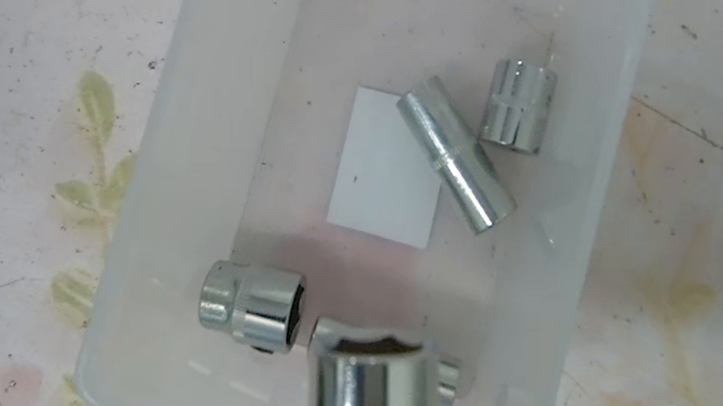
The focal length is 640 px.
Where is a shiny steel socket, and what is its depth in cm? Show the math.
Location: (460, 160)
Endpoints: (413, 86), (497, 221)
Span in pixels = sqrt((497 - 413)**2 + (221 - 86)**2) = 159 px
Physical span ~ 4.8 cm
Distance = focal length * physical span / span in pixels = 640 * 4.8 / 159 = 19.3 cm
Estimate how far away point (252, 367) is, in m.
0.22
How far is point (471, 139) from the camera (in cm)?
20.5
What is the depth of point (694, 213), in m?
0.21
